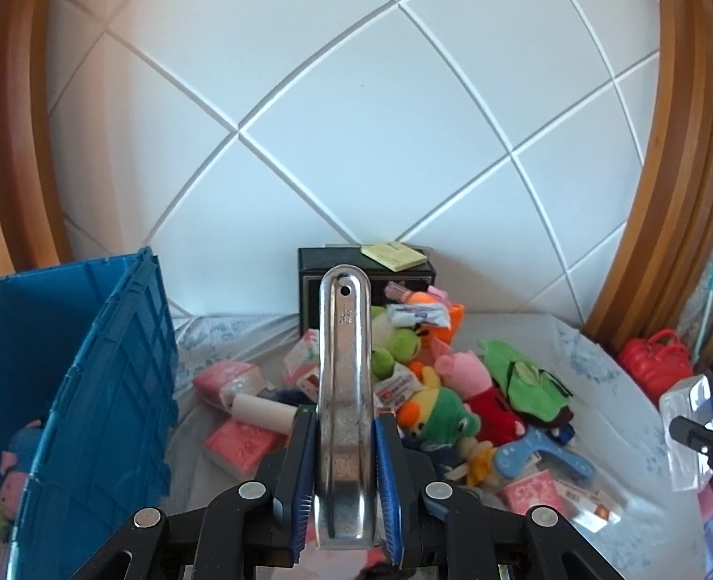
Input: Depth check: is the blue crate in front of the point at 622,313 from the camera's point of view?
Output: yes
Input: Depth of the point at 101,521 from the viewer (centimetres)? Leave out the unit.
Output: 18.4
